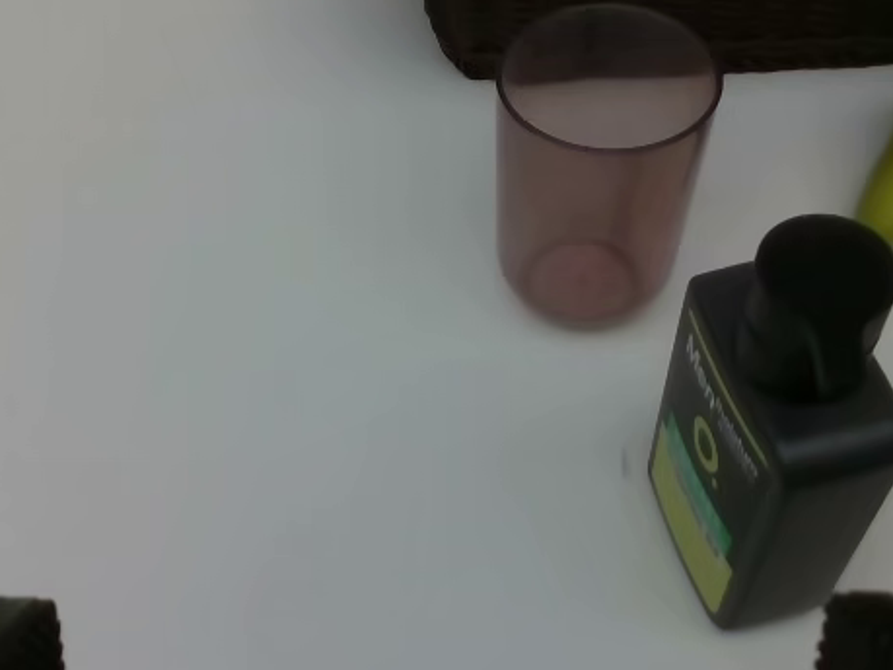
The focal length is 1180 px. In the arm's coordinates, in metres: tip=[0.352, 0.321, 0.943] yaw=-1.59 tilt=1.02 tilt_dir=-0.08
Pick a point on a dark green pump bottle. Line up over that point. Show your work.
Dark green pump bottle: at (779, 458)
Where the gripper would land: below the picture
Gap right in the picture: about 0.093 m
Gap up in the picture: about 0.087 m
Picture right, in the arm's axes = (cos(yaw), sin(yaw)) = (cos(-1.59), sin(-1.59)) = (-0.019, -1.000)
Picture up, in the arm's axes = (-sin(yaw), cos(yaw)) = (1.000, -0.019)
Move = gap right * picture right + gap up * picture up = 0.093 * (-0.019, -1.000) + 0.087 * (1.000, -0.019) = (0.085, -0.095) m
Target = tip + move = (0.352, 0.321) + (0.085, -0.095) = (0.437, 0.226) m
Distance to move = sqrt(0.085^2 + (-0.095)^2) = 0.127 m
Lined up before moving (within 0.02 m)? 0.127 >= 0.02, so no
